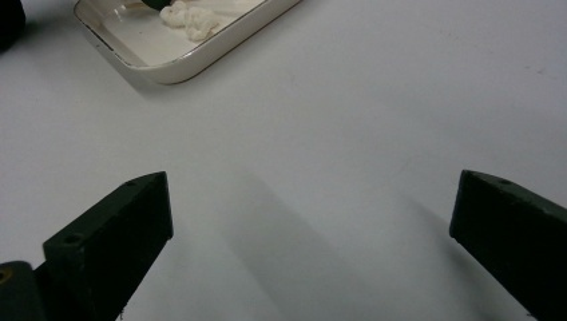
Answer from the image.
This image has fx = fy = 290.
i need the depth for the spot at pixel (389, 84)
14.7 cm
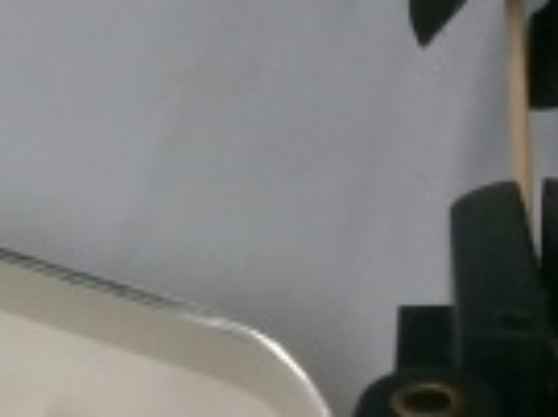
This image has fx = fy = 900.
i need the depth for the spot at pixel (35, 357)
16.7 cm
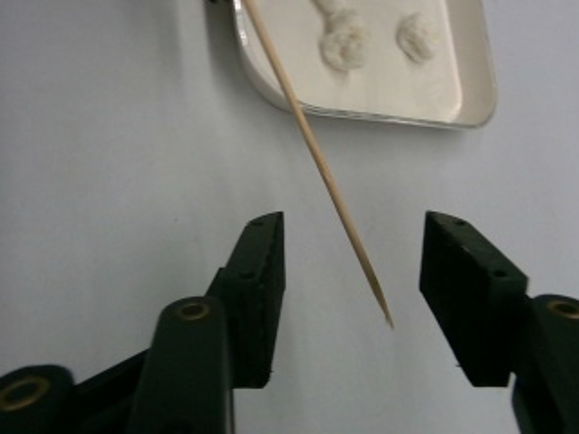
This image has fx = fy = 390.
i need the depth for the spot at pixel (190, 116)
14.3 cm
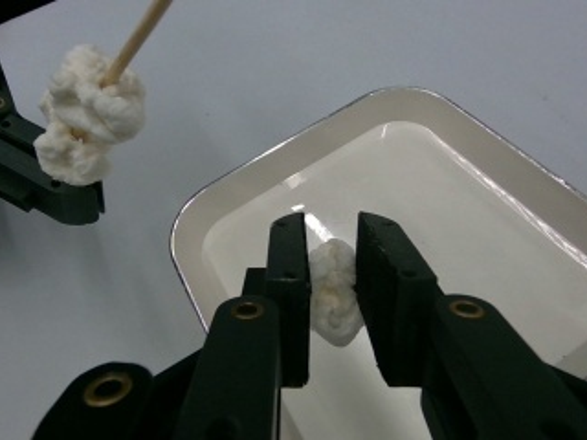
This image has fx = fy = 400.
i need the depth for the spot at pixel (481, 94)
21.6 cm
